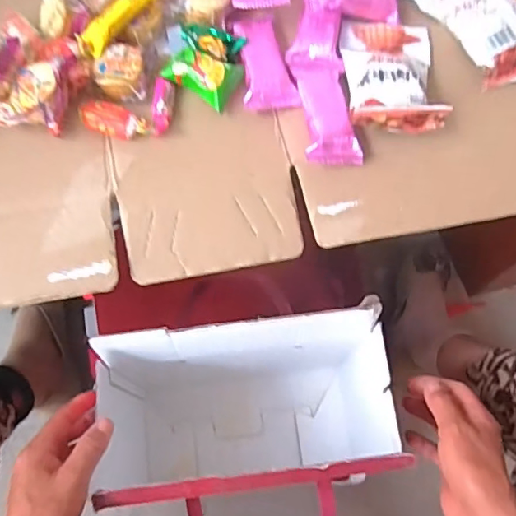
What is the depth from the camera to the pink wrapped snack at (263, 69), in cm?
43.7
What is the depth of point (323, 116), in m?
0.407
